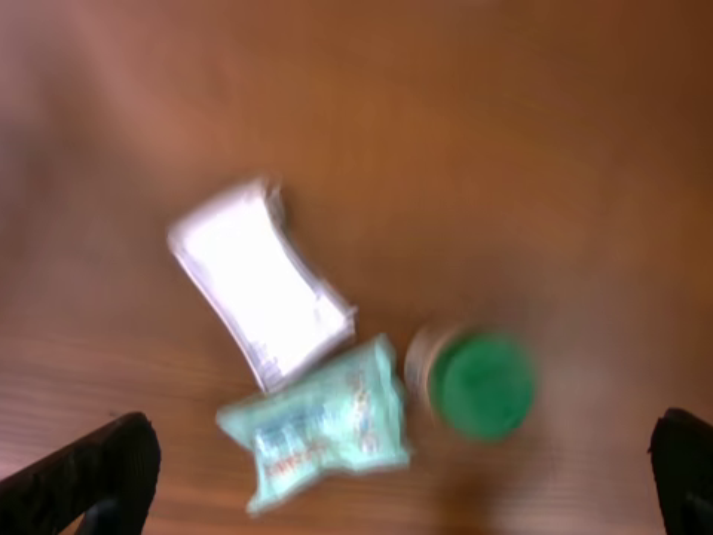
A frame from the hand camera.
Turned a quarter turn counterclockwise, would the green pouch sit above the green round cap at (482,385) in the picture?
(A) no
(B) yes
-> A
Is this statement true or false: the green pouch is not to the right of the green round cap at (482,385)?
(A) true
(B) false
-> A
